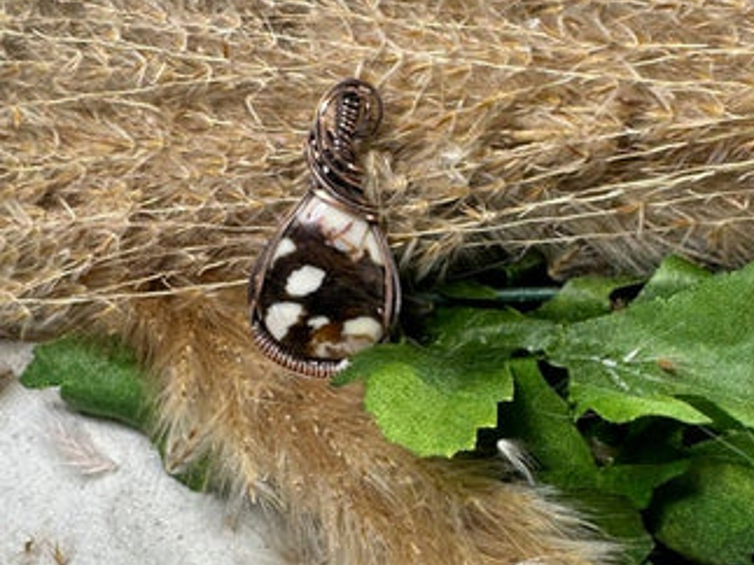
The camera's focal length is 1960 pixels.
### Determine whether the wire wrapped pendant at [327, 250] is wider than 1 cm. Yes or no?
Yes.

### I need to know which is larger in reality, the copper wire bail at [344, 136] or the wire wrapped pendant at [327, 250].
The wire wrapped pendant.

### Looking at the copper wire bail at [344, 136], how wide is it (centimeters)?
Approximately 1.0 cm.

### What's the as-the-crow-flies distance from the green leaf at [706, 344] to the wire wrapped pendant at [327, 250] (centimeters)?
Approximately 6.6 cm.

